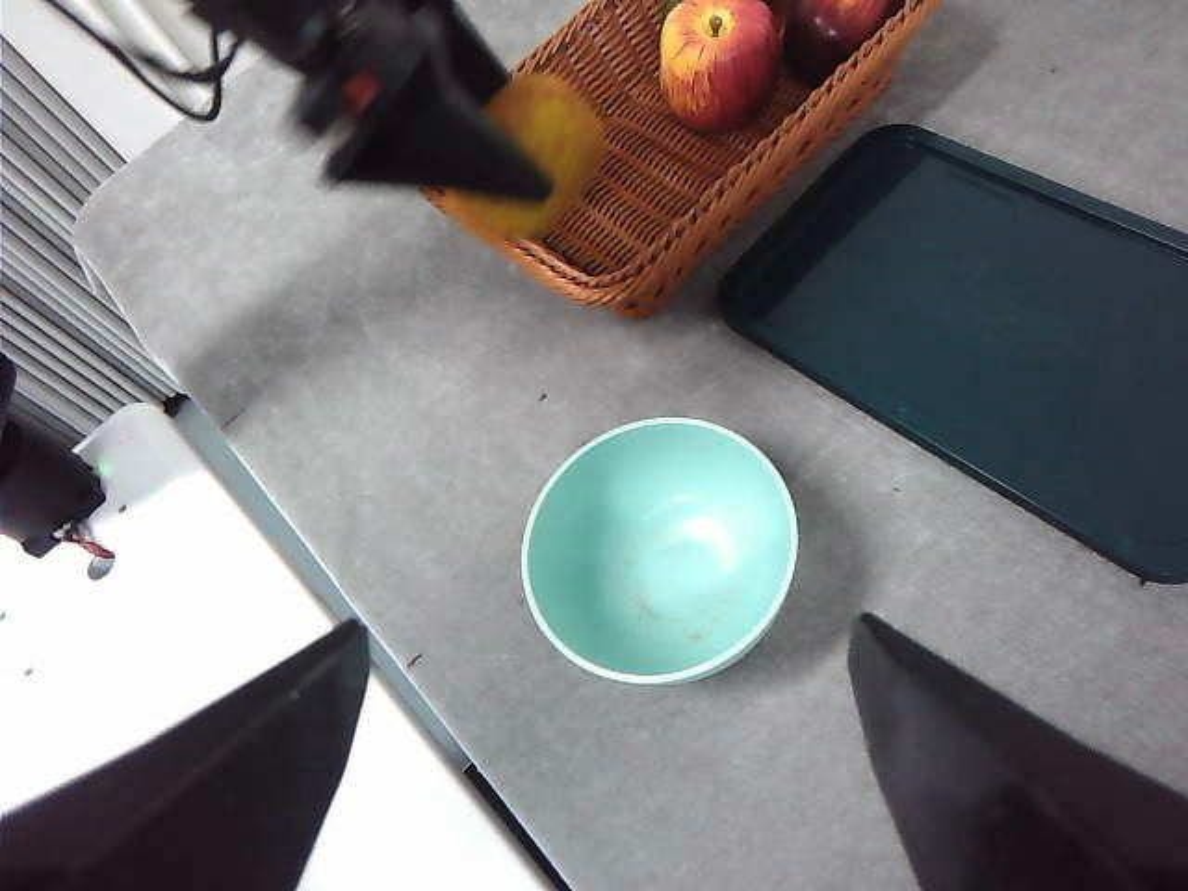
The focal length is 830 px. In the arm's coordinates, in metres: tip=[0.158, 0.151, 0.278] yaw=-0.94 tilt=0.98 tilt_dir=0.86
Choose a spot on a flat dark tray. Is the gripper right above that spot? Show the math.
Flat dark tray: pixel (982, 335)
Where the gripper would land: (809, 863)
Error right in the picture ≈ 0.112 m
Error up in the picture ≈ 0.230 m
Picture right, in the arm's axes = (cos(yaw), sin(yaw)) = (cos(-0.94), sin(-0.94)) = (0.590, -0.808)
Picture up, in the arm's axes = (-sin(yaw), cos(yaw)) = (0.808, 0.590)
Move = error right × picture right + error up × picture up = 0.112 × (0.590, -0.808) + 0.230 × (0.808, 0.590) = (0.252, 0.045) m
Goal = tip + move = (0.158, 0.151) + (0.252, 0.045) = (0.410, 0.196) m
Distance to move = √(0.252² + 0.045²) = 0.256 m
Lined up (within 0.02 m)? 0.256 ≥ 0.02, so no
